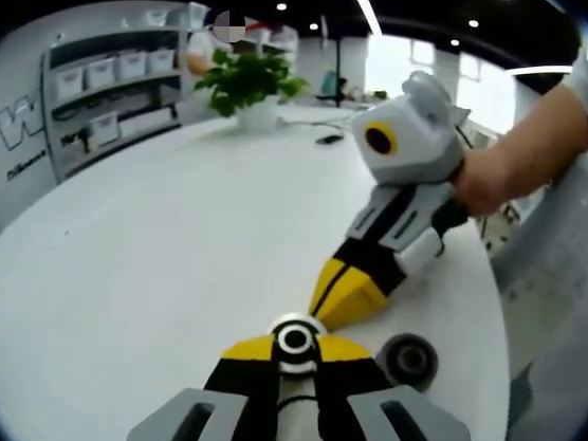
| point <370, 230> camera depth (millimeters) | 167 |
| point <454, 369> distance from lens (millimeters) | 103 |
| Euclidean point <454, 369>–point <370, 230> (millimeters) | 129 |
| point <147, 186> to point <348, 134> dist (millimeters) | 607 |
